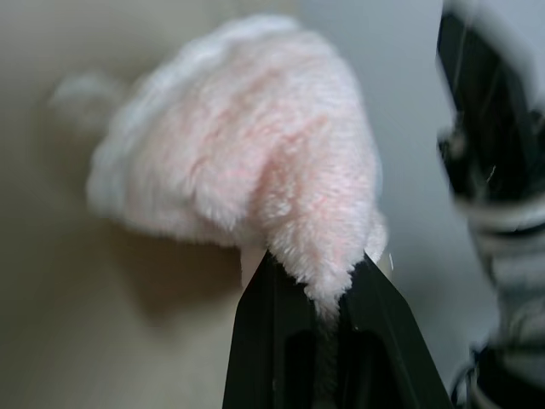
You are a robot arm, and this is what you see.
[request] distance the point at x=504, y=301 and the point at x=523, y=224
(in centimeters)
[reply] 6.9
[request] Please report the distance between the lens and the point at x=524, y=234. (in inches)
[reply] 7.4
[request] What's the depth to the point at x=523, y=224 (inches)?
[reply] 7.0
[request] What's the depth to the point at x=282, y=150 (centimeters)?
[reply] 6.7
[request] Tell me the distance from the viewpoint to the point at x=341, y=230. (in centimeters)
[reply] 6.7
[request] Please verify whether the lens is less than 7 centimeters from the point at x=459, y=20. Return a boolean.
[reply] false
